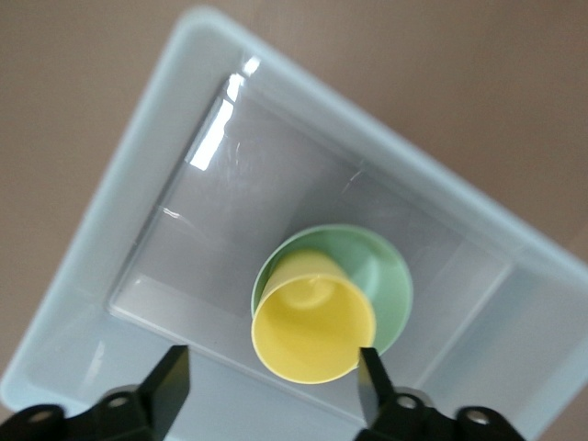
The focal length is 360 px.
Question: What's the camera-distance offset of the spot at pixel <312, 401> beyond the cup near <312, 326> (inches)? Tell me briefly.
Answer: Close to 2.5 inches.

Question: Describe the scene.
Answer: A translucent plastic bin sits at an angle on a plain brown surface. Inside it, a yellow cup rests in or against a round, pale green container. Two black gripper fingers reach in from the bottom edge of the photo.

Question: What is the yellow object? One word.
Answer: Cup

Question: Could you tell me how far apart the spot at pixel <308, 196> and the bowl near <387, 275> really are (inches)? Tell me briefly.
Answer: I'd say 3.7 inches.

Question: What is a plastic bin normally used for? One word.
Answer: Storage

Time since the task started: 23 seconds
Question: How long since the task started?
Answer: 23 seconds

